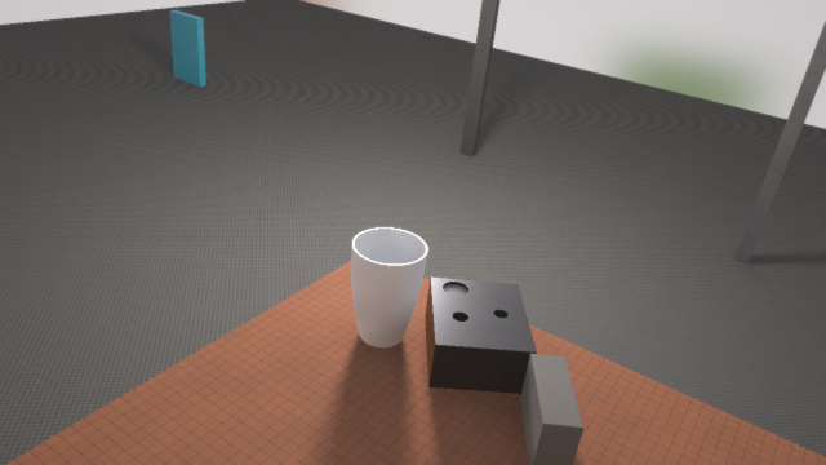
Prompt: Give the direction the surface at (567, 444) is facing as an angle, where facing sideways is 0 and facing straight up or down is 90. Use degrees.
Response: 0

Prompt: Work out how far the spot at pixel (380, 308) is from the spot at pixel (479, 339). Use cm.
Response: 13

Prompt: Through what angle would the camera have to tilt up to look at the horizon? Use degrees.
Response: 28

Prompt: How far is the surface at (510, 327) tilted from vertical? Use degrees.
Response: 90

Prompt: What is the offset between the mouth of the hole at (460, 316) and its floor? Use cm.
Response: 1

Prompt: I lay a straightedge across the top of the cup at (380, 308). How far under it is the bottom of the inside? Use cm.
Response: 13

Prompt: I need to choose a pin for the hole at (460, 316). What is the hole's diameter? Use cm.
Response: 2

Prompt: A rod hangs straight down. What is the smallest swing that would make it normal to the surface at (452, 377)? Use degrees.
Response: 90

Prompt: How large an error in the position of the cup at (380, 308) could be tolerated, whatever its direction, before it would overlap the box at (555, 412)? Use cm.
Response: 16

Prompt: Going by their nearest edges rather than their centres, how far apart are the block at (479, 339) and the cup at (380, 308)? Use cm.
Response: 2

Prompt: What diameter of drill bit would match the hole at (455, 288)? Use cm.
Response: 4

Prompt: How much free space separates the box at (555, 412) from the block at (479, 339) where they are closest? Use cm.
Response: 1

